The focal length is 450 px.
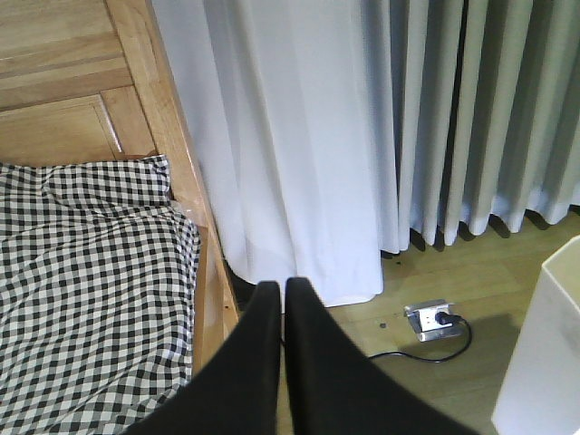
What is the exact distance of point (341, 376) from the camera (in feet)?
0.244

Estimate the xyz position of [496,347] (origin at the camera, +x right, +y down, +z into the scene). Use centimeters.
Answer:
(54.0, 37.5, 114.4)

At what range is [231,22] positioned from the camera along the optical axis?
0.903 m

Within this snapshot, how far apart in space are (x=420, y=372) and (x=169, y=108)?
2.808 ft

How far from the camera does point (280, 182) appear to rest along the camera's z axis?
1.020m

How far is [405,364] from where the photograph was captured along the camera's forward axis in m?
1.137

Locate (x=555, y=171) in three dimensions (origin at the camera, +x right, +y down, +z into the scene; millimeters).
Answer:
(814, -79, 1351)

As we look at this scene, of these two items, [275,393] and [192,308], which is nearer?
[275,393]

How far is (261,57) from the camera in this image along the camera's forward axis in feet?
2.942

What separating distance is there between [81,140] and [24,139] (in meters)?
0.103

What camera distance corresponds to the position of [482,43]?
1150mm

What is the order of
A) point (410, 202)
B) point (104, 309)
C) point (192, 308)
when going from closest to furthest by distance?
point (104, 309) < point (192, 308) < point (410, 202)

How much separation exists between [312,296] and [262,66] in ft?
2.787

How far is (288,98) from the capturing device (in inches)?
38.12

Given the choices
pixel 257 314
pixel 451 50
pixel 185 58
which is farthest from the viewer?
pixel 451 50

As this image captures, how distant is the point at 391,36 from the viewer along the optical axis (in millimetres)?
1065

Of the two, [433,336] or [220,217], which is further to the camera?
[433,336]

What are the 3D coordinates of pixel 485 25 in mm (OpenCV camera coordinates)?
(506, -428, 1129)

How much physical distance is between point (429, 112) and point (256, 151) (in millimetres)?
494

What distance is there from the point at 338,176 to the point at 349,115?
0.149 meters

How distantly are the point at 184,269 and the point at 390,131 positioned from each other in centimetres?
66.3

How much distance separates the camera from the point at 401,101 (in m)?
1.148

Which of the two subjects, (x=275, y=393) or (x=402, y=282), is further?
(x=402, y=282)
